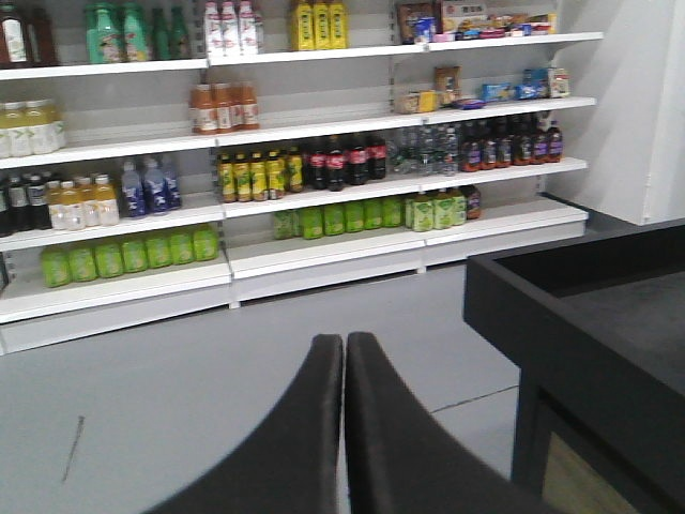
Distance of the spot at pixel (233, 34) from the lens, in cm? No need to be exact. Depth: 206 cm.
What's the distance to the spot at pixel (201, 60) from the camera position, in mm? Approximately 2021 mm.
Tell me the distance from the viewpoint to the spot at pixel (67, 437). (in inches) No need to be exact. Roughly 61 in.
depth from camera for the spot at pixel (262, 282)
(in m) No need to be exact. Roughly 2.26 m.
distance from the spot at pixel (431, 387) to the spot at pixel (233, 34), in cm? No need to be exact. The distance is about 149 cm.
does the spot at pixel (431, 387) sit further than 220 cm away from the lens No
